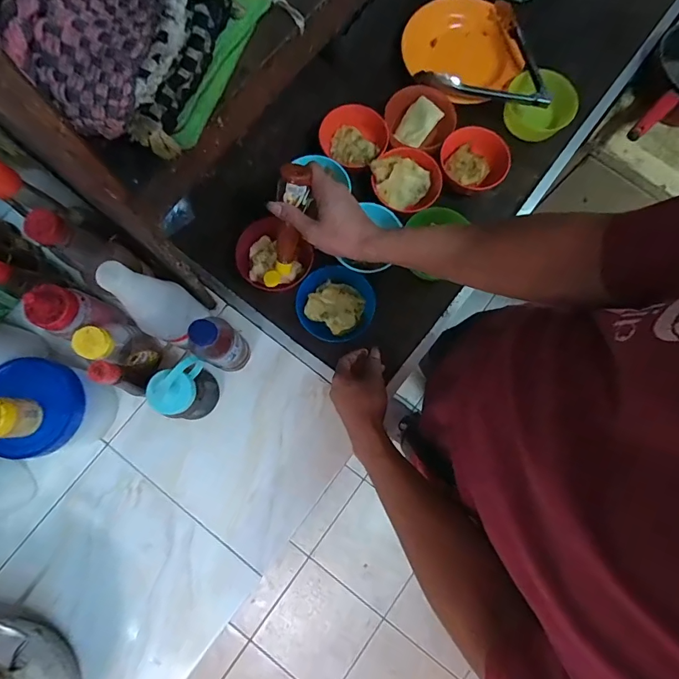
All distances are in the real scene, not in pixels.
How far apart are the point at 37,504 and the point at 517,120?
960 mm

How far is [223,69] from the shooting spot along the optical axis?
1.183ft

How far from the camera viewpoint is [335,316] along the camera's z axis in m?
0.613

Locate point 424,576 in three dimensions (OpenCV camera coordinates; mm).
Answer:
(81, 225, 385)

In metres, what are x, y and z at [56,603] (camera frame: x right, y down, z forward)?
(-0.394, 0.368, 0.567)

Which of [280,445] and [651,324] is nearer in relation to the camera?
[651,324]

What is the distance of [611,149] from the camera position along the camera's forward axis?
76.4 centimetres

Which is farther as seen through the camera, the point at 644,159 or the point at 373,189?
the point at 644,159

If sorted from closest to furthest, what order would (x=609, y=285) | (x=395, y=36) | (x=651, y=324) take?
(x=651, y=324) → (x=609, y=285) → (x=395, y=36)

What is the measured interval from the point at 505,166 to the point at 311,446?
0.556 meters

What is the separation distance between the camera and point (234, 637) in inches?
49.46

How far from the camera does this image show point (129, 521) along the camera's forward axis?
1.926 ft

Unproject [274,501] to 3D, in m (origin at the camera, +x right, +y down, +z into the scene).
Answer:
(-0.099, 0.244, 0.611)

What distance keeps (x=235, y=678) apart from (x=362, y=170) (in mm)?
1478

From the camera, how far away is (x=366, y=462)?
1.612 feet

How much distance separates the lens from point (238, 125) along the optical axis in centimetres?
39.5

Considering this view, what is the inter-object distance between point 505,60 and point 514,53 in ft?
0.066

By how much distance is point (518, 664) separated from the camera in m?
0.315

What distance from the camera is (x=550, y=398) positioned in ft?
1.043

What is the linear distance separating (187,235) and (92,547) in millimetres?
493

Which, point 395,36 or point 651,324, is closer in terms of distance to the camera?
point 651,324

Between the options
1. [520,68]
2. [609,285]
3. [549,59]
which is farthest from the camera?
[549,59]

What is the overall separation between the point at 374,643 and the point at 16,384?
128.3cm
